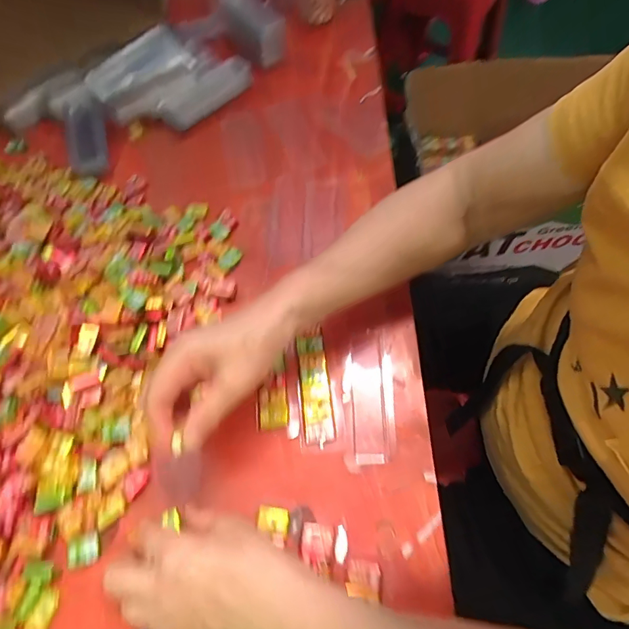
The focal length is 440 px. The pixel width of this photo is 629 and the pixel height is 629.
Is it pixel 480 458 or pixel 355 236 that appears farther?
pixel 480 458

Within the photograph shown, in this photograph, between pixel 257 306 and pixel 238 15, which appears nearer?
pixel 257 306

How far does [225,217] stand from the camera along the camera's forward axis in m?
0.519

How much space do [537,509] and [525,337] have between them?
16.5 centimetres

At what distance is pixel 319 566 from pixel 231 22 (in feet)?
2.500

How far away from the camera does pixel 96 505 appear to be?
14.85 inches

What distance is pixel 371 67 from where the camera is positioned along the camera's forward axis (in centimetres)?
65.5

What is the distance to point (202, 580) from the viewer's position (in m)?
0.282

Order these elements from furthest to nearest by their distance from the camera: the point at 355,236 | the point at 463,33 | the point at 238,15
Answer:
the point at 463,33 > the point at 238,15 > the point at 355,236

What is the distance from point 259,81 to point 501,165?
41.5 cm

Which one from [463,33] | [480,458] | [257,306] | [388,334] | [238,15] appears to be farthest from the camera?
[463,33]

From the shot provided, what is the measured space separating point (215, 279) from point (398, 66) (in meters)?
1.307

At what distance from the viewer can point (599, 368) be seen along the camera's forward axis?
311 millimetres

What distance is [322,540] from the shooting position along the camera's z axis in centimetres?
35.7

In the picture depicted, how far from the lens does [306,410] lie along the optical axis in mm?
415

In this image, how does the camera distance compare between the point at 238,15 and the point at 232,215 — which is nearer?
the point at 232,215

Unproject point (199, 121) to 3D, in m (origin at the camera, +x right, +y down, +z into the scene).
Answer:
(-0.162, -0.272, 0.614)

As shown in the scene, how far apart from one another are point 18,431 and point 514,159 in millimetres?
482

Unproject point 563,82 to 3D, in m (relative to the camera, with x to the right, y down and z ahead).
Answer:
(0.481, -0.449, 0.845)

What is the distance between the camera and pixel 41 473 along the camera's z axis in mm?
375

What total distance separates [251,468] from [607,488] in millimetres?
289

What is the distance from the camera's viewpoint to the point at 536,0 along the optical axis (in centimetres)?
167.7

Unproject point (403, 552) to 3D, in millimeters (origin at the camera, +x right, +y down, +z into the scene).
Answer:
(73, 194, 356)
